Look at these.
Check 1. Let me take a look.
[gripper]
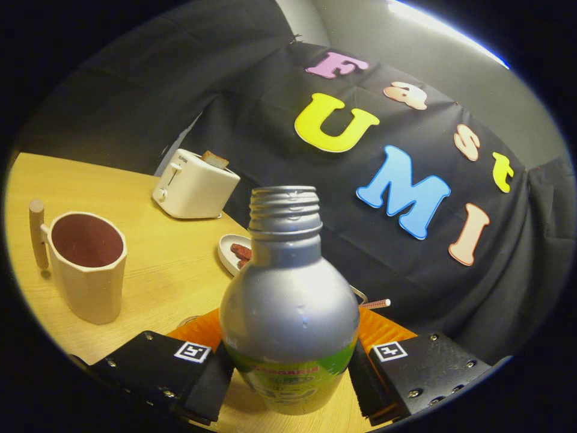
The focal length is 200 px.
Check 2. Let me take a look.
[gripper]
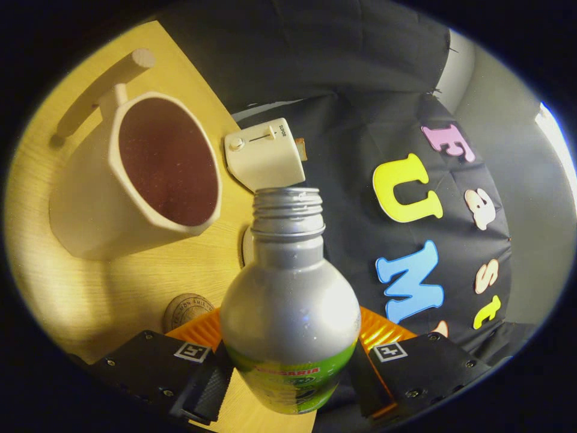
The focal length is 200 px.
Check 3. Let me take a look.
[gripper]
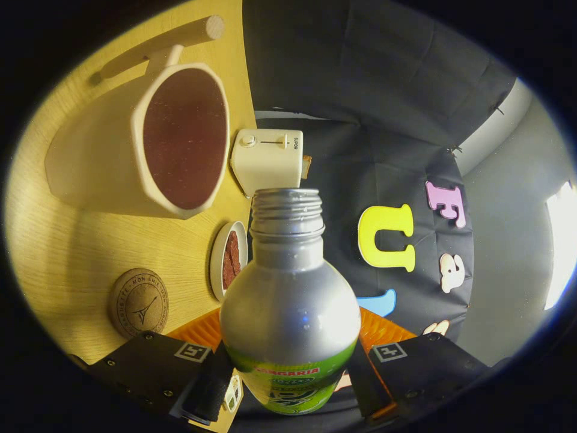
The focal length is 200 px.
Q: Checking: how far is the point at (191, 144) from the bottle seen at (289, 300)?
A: 11.9 centimetres
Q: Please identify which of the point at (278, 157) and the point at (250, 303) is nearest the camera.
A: The point at (250, 303)
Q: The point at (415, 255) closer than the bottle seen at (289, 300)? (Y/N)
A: N
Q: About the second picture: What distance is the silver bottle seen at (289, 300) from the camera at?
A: 6.8 centimetres
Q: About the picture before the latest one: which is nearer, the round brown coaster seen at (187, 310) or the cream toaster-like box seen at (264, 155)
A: The round brown coaster
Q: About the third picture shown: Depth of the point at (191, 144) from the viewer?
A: 11.0 centimetres
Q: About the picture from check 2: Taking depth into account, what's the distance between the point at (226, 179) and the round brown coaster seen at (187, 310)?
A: 32.0 centimetres
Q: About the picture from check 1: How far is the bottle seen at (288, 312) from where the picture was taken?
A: 6.4 centimetres
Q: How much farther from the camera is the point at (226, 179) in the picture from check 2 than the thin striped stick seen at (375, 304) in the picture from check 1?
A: 14.7 centimetres
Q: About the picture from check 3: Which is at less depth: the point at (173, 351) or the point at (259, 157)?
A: The point at (173, 351)
